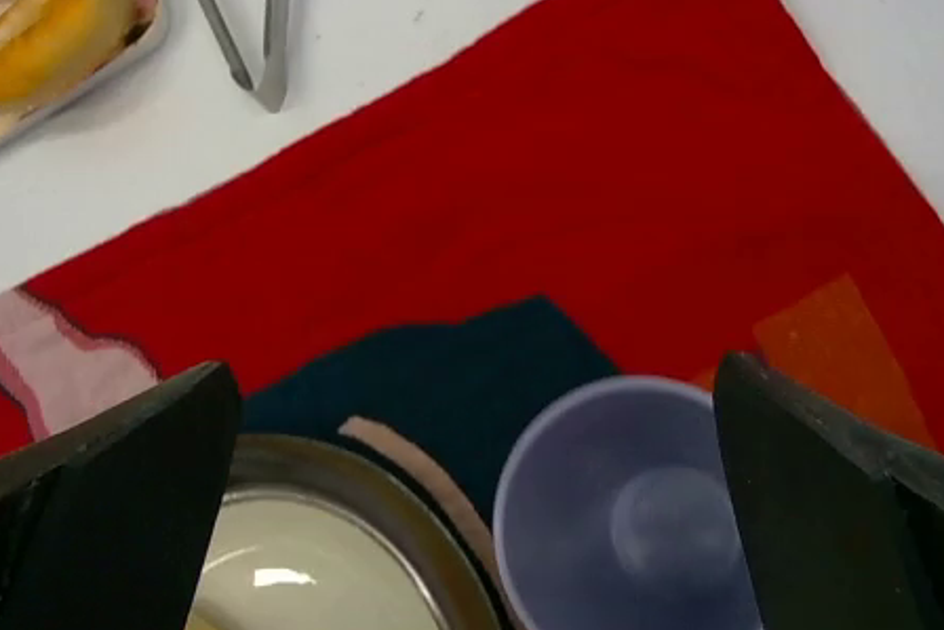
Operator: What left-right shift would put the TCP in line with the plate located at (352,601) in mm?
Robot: 53 mm left
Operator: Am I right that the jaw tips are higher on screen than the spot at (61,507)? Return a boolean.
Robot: true
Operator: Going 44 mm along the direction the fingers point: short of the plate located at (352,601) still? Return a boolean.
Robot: false
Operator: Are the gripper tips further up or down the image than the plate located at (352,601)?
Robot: up
